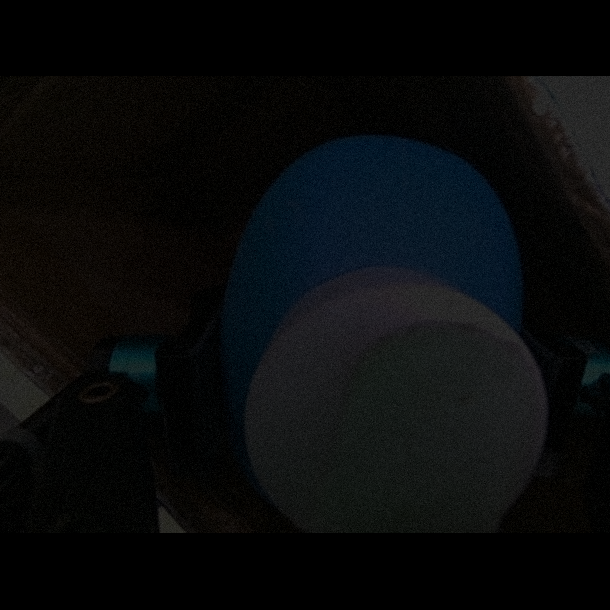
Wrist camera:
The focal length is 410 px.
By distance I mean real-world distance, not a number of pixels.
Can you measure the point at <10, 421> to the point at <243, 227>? 1.120m
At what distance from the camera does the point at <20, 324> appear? 0.076m
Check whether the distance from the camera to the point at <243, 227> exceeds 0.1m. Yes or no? yes
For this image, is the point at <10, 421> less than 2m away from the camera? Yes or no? yes
